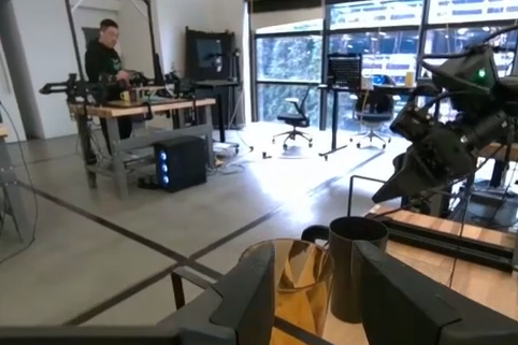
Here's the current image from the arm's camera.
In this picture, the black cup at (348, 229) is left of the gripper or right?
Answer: Pretty sure it's right.
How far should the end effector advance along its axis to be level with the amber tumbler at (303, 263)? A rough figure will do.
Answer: 9 inches.
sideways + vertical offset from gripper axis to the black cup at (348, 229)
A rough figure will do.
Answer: It's 3 inches right and 6 inches down in the gripper's frame.
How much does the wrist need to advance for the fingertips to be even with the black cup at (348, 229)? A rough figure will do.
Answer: 13 inches forward.
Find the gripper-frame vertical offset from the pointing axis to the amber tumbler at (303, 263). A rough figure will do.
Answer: The gripper should go 5 inches down.
